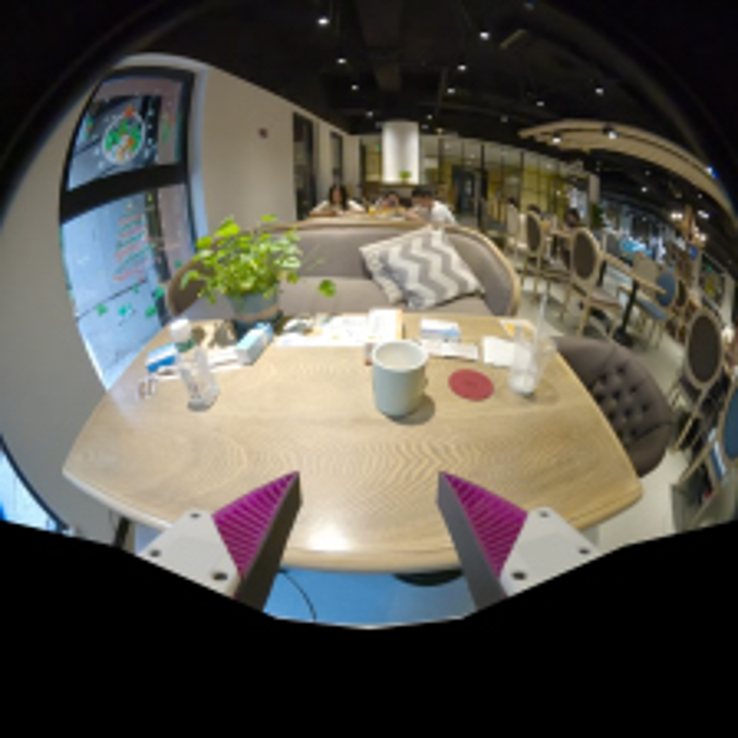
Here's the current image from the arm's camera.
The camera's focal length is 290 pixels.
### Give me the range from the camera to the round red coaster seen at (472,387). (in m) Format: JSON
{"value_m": 0.522}

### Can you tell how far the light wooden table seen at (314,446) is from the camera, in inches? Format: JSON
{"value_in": 16.3}

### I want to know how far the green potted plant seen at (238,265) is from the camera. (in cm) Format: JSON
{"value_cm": 58.5}

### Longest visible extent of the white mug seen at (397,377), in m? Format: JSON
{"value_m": 0.124}

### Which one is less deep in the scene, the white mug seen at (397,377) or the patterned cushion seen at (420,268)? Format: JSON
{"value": "white mug"}

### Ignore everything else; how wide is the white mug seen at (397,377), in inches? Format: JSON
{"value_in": 2.9}

